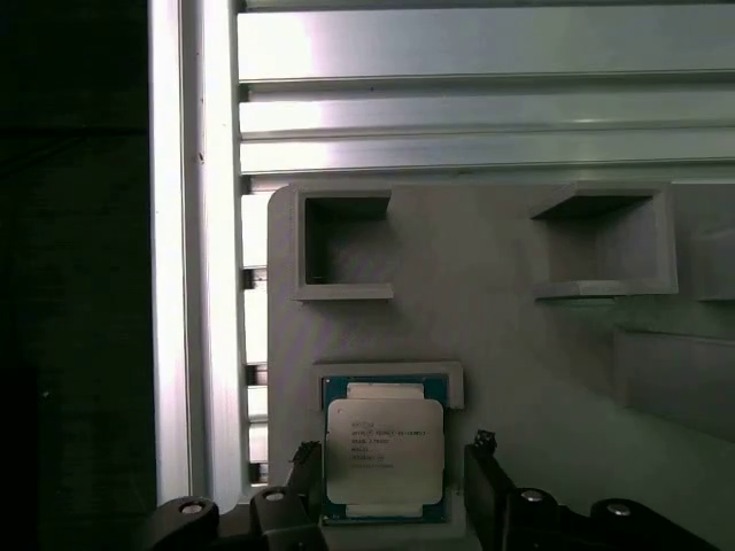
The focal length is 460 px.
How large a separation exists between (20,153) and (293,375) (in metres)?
1.19

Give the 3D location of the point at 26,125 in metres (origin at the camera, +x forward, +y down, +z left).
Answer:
(1.032, -0.358, 0.778)

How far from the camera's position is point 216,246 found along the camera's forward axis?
0.19 m

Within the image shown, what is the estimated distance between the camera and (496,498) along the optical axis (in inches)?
4.50

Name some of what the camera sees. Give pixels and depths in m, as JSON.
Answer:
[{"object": "cpu", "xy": [383, 432], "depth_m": 0.166}, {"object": "grey fixture plate", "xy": [505, 344], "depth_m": 0.185}]

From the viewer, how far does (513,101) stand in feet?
0.65

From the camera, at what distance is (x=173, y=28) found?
0.633 ft

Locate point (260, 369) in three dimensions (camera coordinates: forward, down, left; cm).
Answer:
(19.0, 3.6, 4.4)

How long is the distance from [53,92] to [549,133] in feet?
3.98

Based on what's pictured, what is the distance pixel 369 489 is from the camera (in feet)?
0.54

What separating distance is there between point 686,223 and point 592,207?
0.188 ft

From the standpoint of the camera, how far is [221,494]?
18.6 cm

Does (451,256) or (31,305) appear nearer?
(451,256)

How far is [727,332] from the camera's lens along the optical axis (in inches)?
7.41

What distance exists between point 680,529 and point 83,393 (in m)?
1.16

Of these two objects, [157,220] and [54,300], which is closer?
[157,220]

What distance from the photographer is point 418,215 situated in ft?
0.61

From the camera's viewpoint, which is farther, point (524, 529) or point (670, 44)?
point (670, 44)
